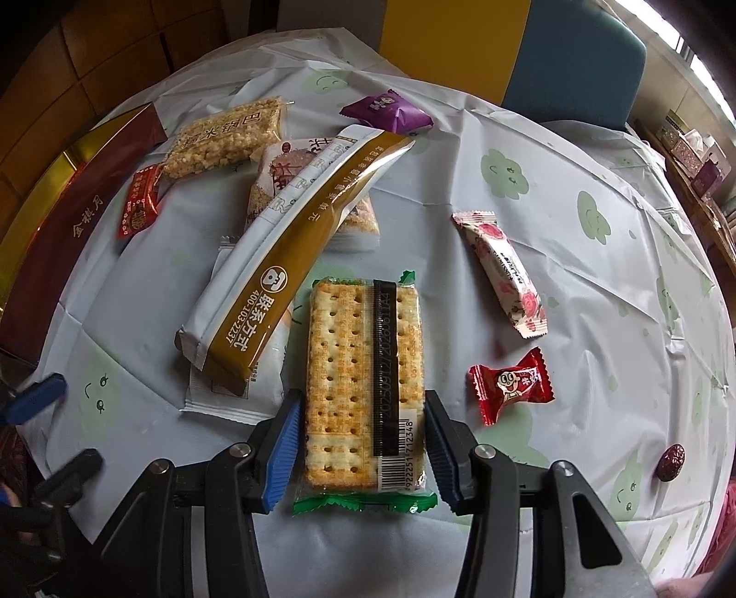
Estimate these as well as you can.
Check: the spot at (427, 370) nearer than 30 centimetres to camera?
(A) Yes
(B) No
=> (A)
Depth comparison between the spot at (351, 169) and the spot at (221, 313): which is farther?
(A) the spot at (221, 313)
(B) the spot at (351, 169)
=> (B)
Camera distance of the spot at (206, 359)?
(A) 26.8 centimetres
(B) 6.7 centimetres
(C) 10.7 centimetres
(D) 16.9 centimetres
=> (C)
How far into the scene is the spot at (130, 261), counting from the camera?
(A) 23.9 centimetres
(B) 40.6 centimetres
(C) 14.1 centimetres
=> (C)
What's the as-the-crow-flies distance from the spot at (427, 370) to the spot at (206, 359)?
(A) 9.8 centimetres
(B) 15.8 centimetres
=> (A)
Check whether the distance from the camera to the spot at (232, 376) exceeds 6.5 centimetres.
(A) No
(B) Yes
=> (B)
